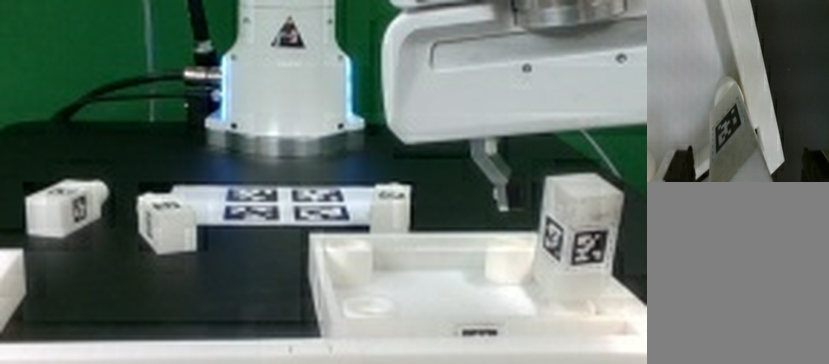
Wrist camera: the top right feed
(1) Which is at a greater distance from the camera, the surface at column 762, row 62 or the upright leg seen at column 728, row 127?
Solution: the surface at column 762, row 62
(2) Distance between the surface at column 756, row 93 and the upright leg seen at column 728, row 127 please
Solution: roughly 2.3 inches
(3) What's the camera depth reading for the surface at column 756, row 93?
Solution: roughly 5.8 inches
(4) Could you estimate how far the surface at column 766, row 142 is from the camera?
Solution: roughly 6.1 inches
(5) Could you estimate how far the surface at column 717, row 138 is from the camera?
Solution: roughly 4.0 inches
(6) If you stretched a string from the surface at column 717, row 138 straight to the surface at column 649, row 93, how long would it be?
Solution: roughly 4.1 inches
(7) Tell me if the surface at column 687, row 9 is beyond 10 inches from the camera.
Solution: no
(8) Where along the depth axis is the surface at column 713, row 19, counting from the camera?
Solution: roughly 6.1 inches
